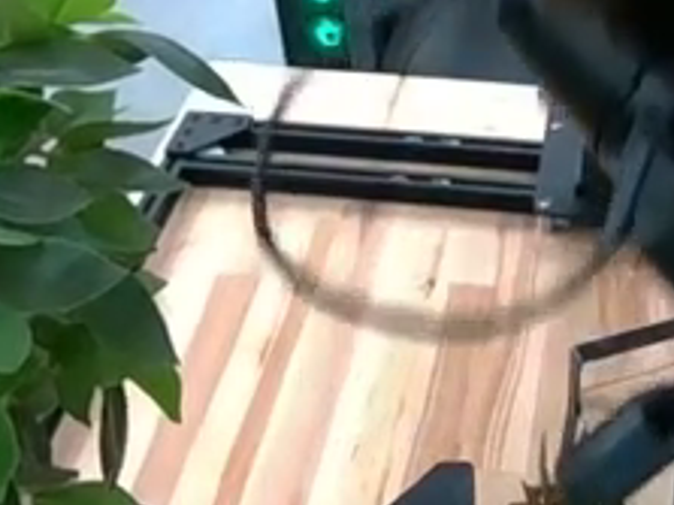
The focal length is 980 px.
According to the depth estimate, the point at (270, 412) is 68 centimetres from the camera.
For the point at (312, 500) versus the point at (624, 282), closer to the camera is the point at (312, 500).
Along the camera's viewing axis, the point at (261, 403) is 69 centimetres out.
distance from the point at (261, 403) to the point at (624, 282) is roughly 29 centimetres
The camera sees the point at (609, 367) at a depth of 46 centimetres.
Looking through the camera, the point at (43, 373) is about 24 centimetres away.
